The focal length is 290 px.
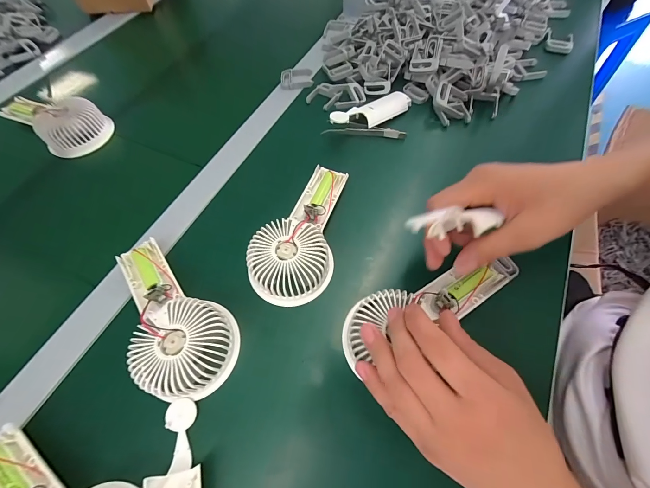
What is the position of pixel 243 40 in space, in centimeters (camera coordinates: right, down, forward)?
(-40.6, -100.9, 142.1)

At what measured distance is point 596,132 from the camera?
1.451 m

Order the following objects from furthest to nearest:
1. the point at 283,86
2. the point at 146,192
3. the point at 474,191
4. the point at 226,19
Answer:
the point at 226,19
the point at 146,192
the point at 283,86
the point at 474,191

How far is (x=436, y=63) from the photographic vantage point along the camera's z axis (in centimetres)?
39.5

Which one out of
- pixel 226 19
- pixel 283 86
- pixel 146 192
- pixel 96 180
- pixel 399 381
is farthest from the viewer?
pixel 226 19

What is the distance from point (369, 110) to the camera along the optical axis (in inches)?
15.17

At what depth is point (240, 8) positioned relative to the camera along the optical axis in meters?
1.220

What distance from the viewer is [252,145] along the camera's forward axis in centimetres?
42.6

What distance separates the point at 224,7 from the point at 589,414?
1.612 meters

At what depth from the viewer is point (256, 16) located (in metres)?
1.284

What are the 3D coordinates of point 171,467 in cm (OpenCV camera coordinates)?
(-12.1, 17.7, 22.7)

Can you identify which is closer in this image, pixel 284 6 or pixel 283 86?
pixel 283 86

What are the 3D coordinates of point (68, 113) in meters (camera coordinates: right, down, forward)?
(-0.356, -0.181, 0.398)

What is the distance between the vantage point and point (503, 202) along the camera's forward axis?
0.223 meters

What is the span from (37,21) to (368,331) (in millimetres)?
872

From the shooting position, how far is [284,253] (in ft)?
0.902

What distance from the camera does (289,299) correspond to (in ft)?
0.926

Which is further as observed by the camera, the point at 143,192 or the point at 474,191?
the point at 143,192

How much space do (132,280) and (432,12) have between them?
573 mm

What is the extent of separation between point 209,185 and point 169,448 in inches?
11.24

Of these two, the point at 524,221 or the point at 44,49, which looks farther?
the point at 44,49

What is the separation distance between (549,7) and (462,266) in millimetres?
599

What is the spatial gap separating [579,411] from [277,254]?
0.333m
